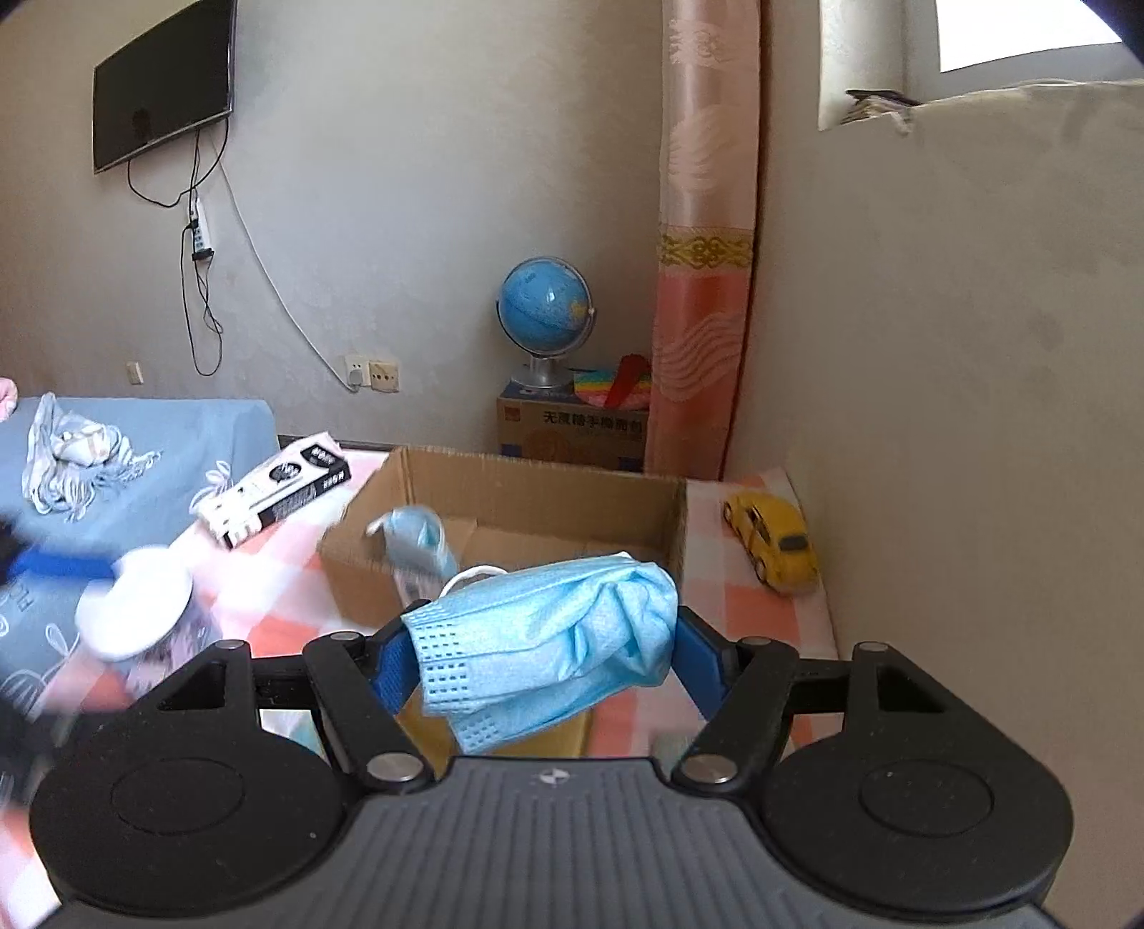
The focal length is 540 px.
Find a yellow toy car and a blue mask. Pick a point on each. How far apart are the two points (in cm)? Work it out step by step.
Yellow toy car: at (772, 527), depth: about 38.9 cm
Blue mask: at (518, 653), depth: about 11.1 cm
Offset in the image plane: about 17.7 cm
Depth offset = 38.9 - 11.1 = 27.8 cm
Straight-line distance = sqrt(offset in the image plane^2 + depth offset^2) = sqrt(17.7^2 + 27.8^2) = 33.0 cm
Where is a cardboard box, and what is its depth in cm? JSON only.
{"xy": [514, 514], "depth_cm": 42.4}
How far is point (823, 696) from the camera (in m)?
0.080
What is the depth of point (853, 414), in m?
0.361
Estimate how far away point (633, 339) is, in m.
1.248
